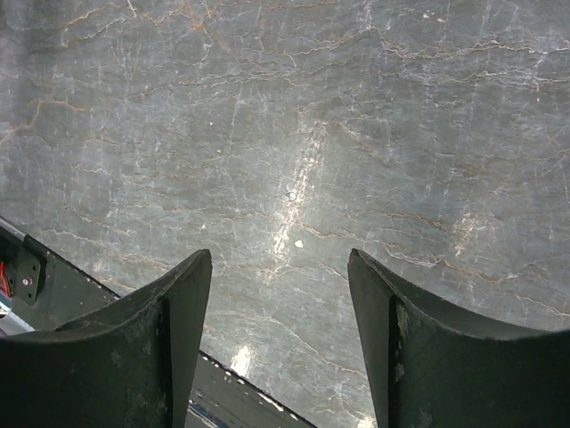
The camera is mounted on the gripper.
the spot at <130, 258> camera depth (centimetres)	38
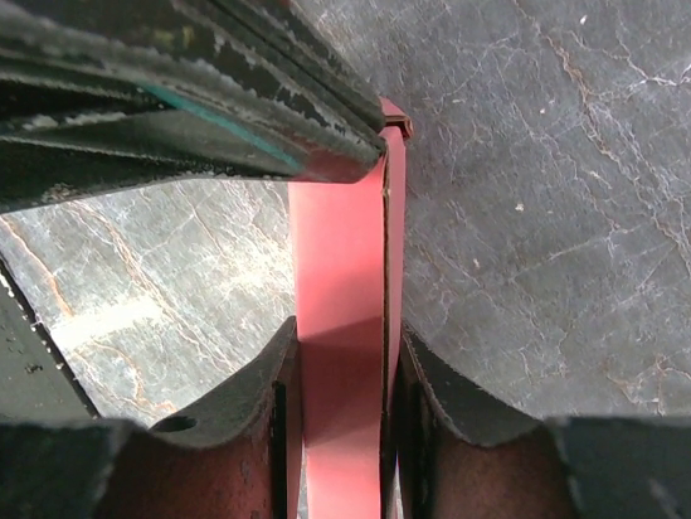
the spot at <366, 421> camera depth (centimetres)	12
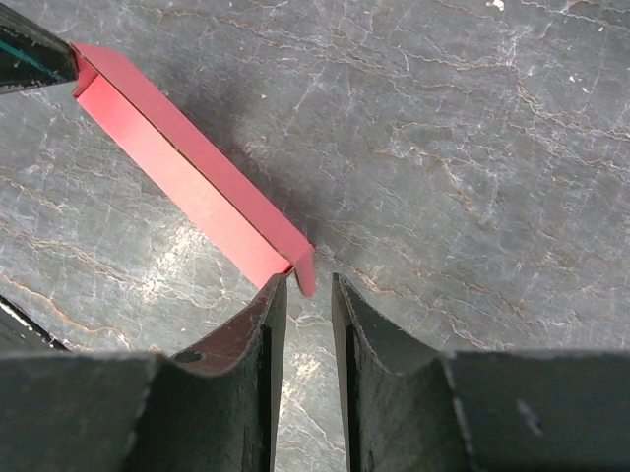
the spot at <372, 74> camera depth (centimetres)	24
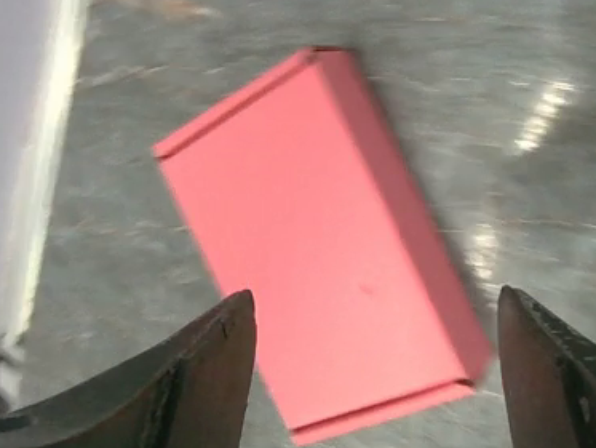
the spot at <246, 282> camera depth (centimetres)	24
